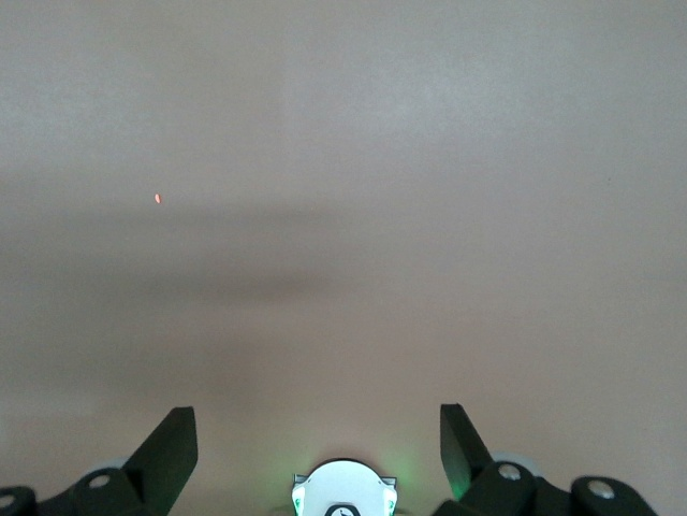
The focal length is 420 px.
What's the spatial distance between the surface at [325, 273] and the surface at [91, 373]? Round it. Say it as you would aloud.
Answer:
Eighteen inches
Distance from the surface at [452, 17] to the surface at [532, 500]? Round it. Say it as you would aloud.
Answer:
Twenty-four inches
From where this photo was taken, how far away is the surface at [324, 71]? Round it. Say it as you would aloud.
Answer:
Twenty-three inches
Can you tell how far the surface at [532, 500] is from the camera? Round it. Say it as you would aloud.
Answer:
Four inches
Range to the surface at [325, 273]? Round it. Say it as you would aloud.
Answer:
Twenty-six inches
What is the distance between the camera and the surface at [520, 433]? Round it. Say it as you would aloud.
Answer:
Twenty-eight inches
Range to the surface at [91, 373]? Round it. Say it as you would aloud.
Answer:
Twenty-eight inches
